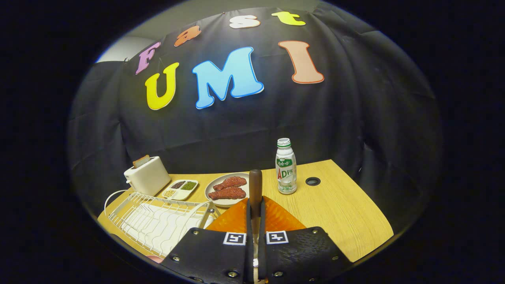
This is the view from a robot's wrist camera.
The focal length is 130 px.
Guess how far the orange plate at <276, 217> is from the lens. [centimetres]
About 9.6 centimetres
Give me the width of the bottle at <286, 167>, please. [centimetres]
About 6.0 centimetres
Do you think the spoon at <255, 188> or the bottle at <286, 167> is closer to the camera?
The spoon
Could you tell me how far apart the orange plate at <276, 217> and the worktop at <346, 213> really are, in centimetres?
About 28.3 centimetres
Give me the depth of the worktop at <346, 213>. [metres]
About 0.228 metres
